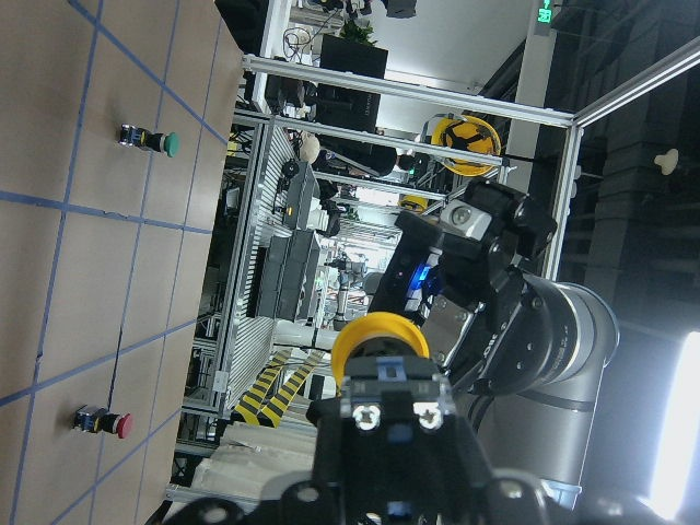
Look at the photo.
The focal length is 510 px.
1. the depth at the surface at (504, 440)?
Approx. 39.0 cm
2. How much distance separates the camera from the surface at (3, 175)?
Approx. 53.2 cm
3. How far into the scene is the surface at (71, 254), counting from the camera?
Approx. 69.1 cm
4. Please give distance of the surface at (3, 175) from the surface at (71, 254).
Approx. 17.8 cm
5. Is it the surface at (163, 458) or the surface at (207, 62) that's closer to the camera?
The surface at (207, 62)
